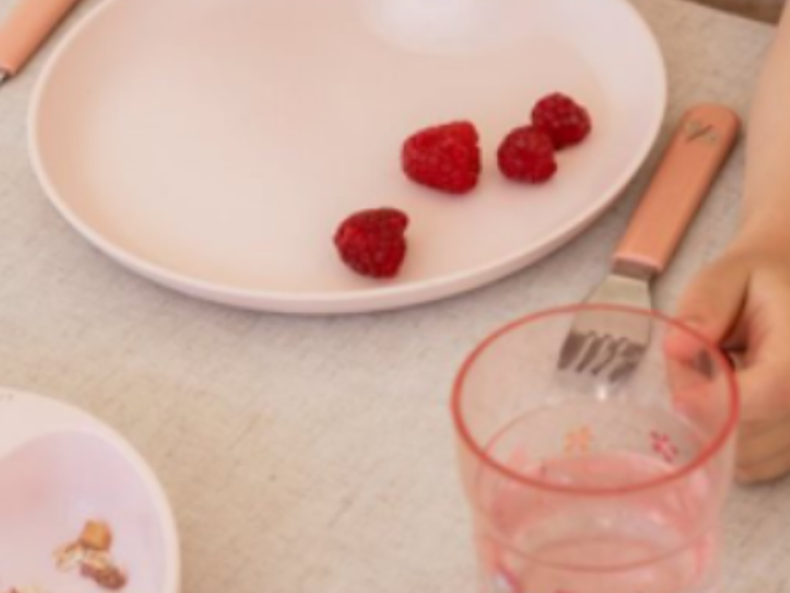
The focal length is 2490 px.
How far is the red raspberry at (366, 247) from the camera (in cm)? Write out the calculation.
Endpoints: (334, 243), (406, 243)
True span ≈ 2.2 cm
Span in pixels = 406 - 334 = 72 px
Distance = focal length · true span / span in pixels = 2490 · 2.2 / 72 = 76.1 cm
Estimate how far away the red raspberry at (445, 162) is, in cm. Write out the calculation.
Endpoints: (401, 157), (480, 157)
True span ≈ 2.5 cm
Span in pixels = 480 - 401 = 79 px
Distance = focal length · true span / span in pixels = 2490 · 2.5 / 79 = 78.8 cm
